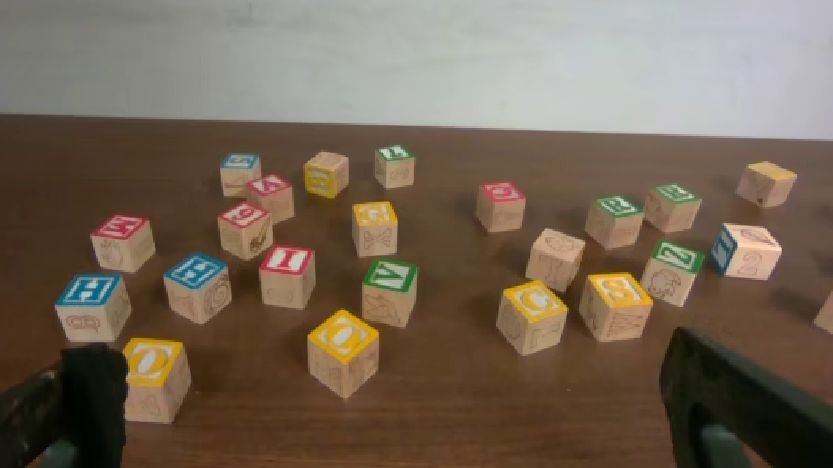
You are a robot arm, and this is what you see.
**To wedge a folded napkin into the gap between the leaf-picture cube located at (95, 305) and the yellow-faced cube located at (615, 307), which side of the leaf-picture cube located at (95, 305) should it go against, from the camera's view: right or left?
A. left
B. right**
B. right

**After exchanging the two side halves of this picture, would the right half contain the yellow-faced cube located at (615, 307)?
A. yes
B. no**
B. no

